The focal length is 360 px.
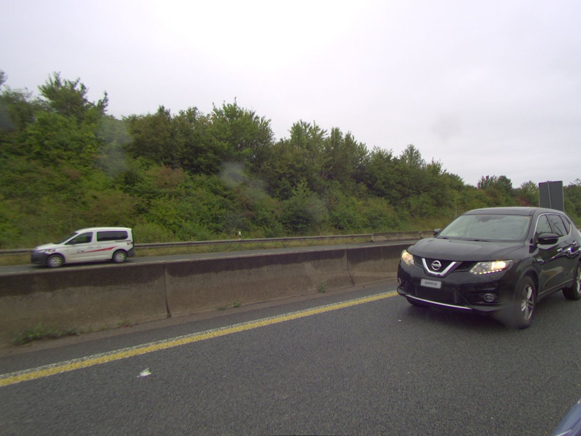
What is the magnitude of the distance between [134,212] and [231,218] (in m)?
7.82

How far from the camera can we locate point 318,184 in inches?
1739

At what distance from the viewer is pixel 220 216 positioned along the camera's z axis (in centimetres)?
3021

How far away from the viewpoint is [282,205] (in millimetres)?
36266

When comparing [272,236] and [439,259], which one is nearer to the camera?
[439,259]

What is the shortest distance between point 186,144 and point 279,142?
16.1 metres

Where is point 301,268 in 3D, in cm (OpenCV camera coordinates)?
(24, 97, 718)

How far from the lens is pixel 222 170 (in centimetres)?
3534

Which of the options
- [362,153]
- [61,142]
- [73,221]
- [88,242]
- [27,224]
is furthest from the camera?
[362,153]

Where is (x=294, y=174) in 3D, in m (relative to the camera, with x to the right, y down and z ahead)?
(0.57, -4.95, 42.92)

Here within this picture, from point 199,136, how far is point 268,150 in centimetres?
1118

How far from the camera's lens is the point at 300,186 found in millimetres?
36852

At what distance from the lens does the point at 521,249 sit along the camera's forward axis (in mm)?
4807

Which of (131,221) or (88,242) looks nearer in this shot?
(88,242)

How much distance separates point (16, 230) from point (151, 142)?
13000 mm

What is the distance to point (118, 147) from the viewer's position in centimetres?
3264

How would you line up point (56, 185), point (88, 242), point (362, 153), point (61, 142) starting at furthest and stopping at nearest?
point (362, 153) → point (61, 142) → point (56, 185) → point (88, 242)

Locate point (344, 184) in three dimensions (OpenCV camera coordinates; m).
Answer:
(7.12, -4.17, 46.72)

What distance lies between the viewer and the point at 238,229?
103 ft

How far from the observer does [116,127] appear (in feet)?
104

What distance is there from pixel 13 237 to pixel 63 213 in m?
4.46

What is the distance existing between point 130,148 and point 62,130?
16.8 feet
